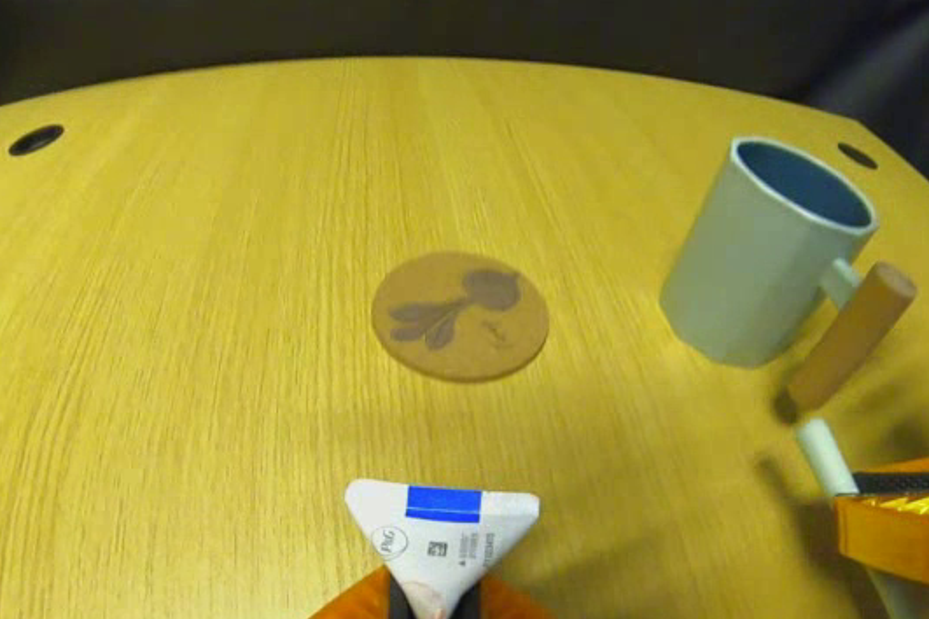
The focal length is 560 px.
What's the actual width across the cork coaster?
87mm.

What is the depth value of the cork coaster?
272mm.

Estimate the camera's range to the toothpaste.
129mm.

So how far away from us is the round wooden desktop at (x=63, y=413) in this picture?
215mm.

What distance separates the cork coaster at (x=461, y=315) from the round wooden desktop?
200mm.

